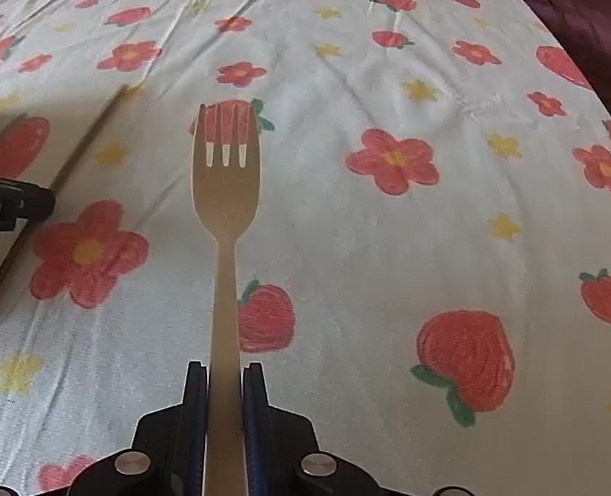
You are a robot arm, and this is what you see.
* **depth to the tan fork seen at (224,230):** 147 millimeters
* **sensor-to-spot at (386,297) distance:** 203 millimeters
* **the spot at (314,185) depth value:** 244 millimeters
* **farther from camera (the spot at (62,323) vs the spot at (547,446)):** The spot at (62,323)
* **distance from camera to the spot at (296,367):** 181 millimeters
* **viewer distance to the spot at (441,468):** 156 millimeters
